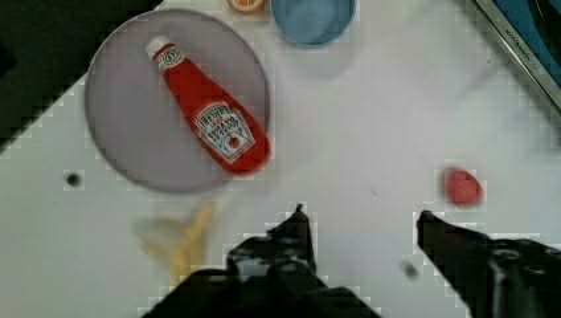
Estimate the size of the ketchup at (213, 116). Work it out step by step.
True span ≈ 21.6 cm
Edge pixels: (149, 42), (258, 167)
Span in the image = √((258 - 149)² + (167 - 42)²) = 166 px
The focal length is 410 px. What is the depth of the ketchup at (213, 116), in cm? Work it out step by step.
Depth = focal length × true span / span in the image = 410 × 21.6 / 166 = 53.3 cm
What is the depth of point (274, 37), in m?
0.567
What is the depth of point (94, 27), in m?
1.133
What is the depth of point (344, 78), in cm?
56.7
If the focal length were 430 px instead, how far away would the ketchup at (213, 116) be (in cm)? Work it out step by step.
Depth = focal length × true span / span in the image = 430 × 21.6 / 166 = 56.0 cm
